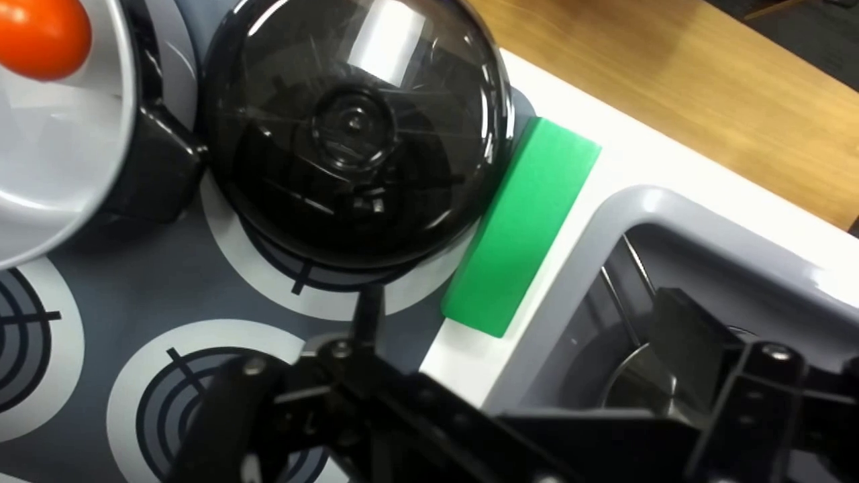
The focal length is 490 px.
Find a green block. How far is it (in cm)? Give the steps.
Pixel: (523, 229)
Edges: (471, 328), (567, 129)
Size in pixels = √((567 - 471)² + (328 - 129)²) = 221 px
True size ≈ 8.9 cm
Depth = focal length × true size / size in pixels = 490 × 8.9 / 221 = 19.7 cm
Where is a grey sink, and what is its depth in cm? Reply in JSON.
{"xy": [583, 275], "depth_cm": 22.0}
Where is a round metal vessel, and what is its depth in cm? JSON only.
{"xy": [637, 380], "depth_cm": 30.5}
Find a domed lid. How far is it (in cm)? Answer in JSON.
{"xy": [288, 168], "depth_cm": 19.1}
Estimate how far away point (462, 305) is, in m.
0.206
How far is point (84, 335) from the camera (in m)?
0.219
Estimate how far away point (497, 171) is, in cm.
20.0
